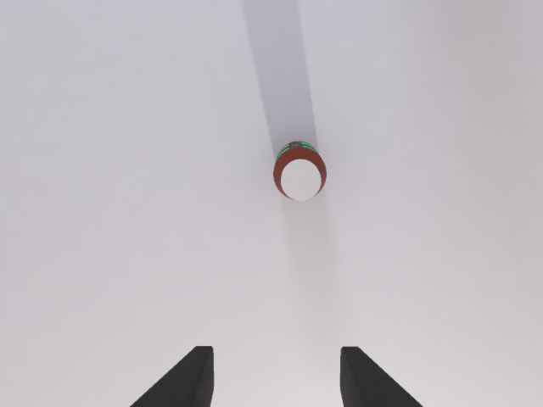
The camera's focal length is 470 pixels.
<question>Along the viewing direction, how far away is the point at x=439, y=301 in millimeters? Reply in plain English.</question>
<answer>From the viewpoint of this photo, the point at x=439, y=301 is 489 mm away.</answer>
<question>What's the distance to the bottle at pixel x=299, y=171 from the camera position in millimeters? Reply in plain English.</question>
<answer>The camera depth at the bottle at pixel x=299, y=171 is 348 mm.</answer>
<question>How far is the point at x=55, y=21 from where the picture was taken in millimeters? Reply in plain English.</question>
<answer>From where the picture was taken, the point at x=55, y=21 is about 448 mm away.</answer>
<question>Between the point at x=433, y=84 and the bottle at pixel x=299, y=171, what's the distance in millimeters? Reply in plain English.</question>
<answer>The point at x=433, y=84 and the bottle at pixel x=299, y=171 are 189 mm apart.</answer>
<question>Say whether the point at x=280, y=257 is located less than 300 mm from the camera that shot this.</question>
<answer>nope</answer>
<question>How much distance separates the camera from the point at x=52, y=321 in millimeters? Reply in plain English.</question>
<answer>The image puts the point at x=52, y=321 at a depth of 510 mm.</answer>
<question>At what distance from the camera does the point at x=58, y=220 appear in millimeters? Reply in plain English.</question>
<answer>Relative to the camera, the point at x=58, y=220 sits at a depth of 487 mm.</answer>
